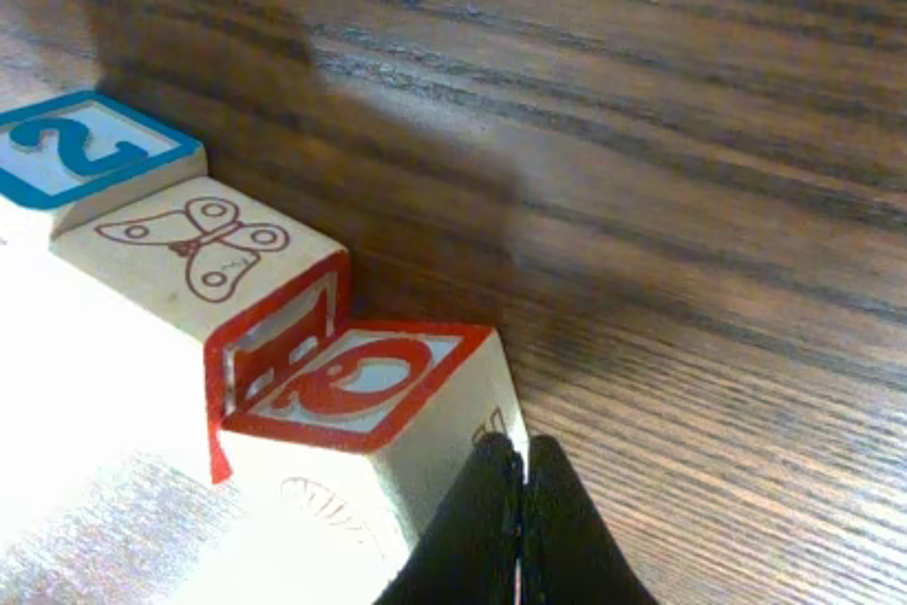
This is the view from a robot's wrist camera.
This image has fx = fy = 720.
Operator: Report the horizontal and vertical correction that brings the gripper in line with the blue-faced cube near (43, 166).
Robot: left by 71 mm / up by 32 mm
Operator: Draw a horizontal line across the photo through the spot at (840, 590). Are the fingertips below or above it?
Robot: above
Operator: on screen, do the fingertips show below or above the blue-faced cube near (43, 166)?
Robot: below
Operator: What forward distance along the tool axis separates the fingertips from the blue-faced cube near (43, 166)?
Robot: approximately 27 mm
